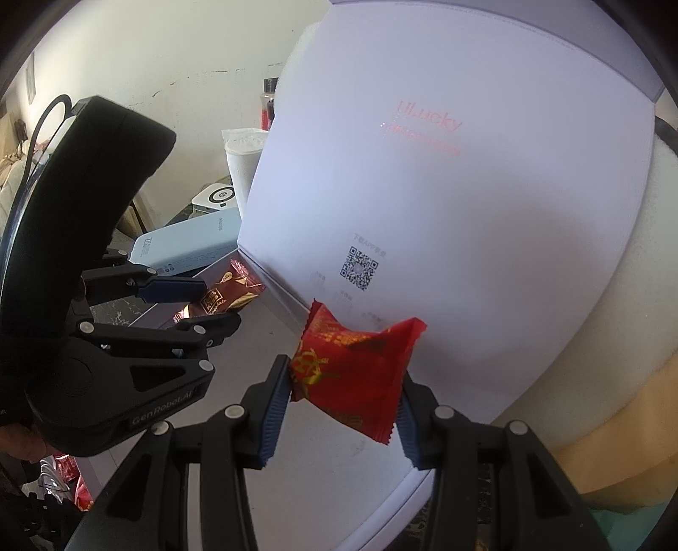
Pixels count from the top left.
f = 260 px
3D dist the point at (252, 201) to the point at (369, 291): 116 mm
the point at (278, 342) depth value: 216 mm
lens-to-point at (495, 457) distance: 61 mm
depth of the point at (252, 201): 183 mm
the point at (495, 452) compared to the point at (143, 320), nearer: the point at (495, 452)
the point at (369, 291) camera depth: 140 mm
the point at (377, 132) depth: 115 mm
